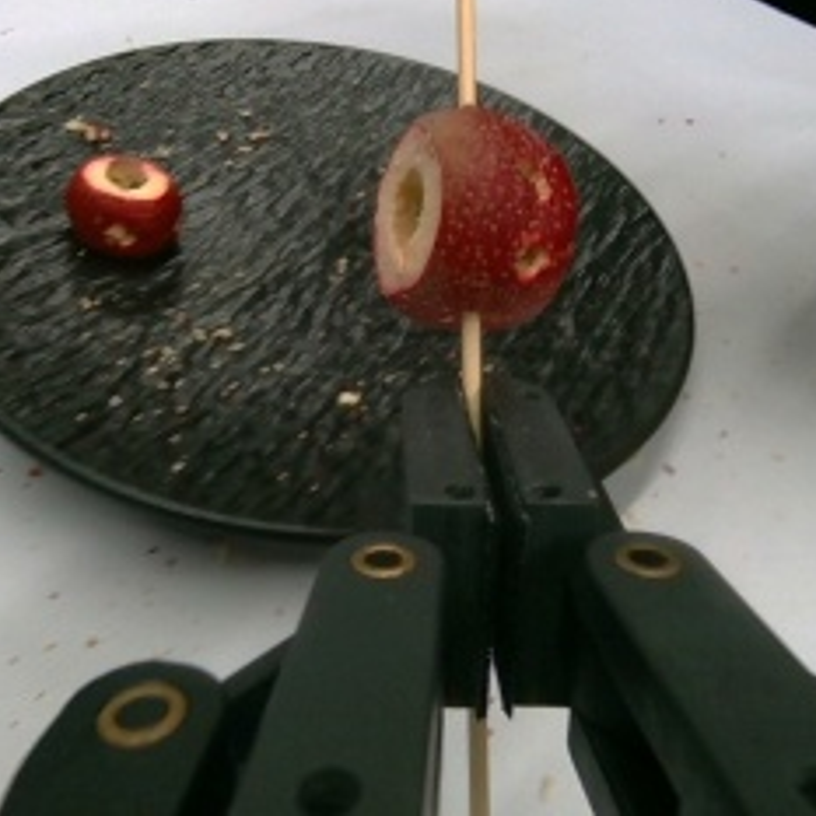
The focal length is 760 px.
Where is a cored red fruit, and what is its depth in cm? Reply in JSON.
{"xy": [478, 194], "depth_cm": 8.0}
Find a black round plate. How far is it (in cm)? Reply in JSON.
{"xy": [197, 372], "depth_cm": 18.0}
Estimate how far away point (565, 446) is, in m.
0.085
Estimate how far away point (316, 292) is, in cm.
21.1
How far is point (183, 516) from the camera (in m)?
0.143
